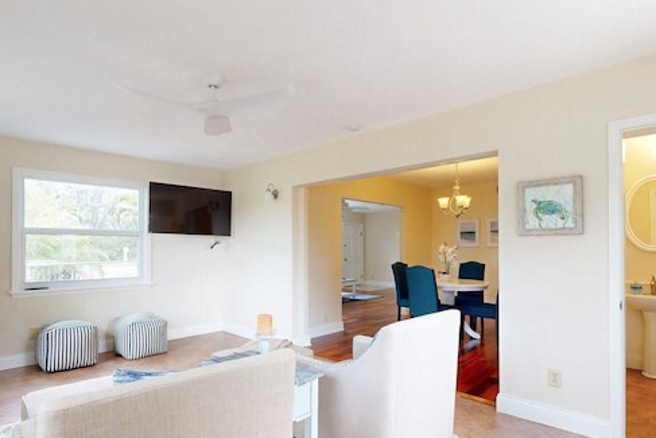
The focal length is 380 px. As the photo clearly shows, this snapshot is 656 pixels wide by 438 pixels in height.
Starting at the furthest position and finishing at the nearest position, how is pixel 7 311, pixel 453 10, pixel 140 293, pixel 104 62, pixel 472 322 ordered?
pixel 472 322
pixel 140 293
pixel 7 311
pixel 104 62
pixel 453 10

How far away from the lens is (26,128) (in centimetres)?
361

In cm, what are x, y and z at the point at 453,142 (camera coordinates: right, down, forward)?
(103, -62, 325)

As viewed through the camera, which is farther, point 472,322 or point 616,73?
point 472,322

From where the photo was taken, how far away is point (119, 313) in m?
4.51

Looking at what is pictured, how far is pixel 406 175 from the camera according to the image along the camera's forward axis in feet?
21.4

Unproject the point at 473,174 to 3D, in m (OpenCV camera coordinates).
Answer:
(2.46, -0.73, 6.64)

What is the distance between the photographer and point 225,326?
5.43 m

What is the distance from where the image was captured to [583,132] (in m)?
2.63

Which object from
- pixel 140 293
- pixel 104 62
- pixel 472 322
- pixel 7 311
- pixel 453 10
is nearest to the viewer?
pixel 453 10

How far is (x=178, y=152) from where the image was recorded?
15.0 feet

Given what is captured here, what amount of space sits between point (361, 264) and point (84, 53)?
31.5ft

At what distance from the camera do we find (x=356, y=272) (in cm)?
1106

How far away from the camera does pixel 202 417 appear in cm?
103

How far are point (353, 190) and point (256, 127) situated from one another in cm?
252

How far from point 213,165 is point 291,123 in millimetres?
2122

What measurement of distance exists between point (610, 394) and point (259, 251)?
3835 mm

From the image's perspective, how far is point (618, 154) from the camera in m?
2.51

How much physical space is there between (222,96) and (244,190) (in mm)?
2541

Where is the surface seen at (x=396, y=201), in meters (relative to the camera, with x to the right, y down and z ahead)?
(1.24, -0.30, 7.04)

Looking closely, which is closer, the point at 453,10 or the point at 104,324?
the point at 453,10

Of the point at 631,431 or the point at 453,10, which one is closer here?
the point at 453,10

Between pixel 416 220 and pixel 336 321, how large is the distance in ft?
10.6
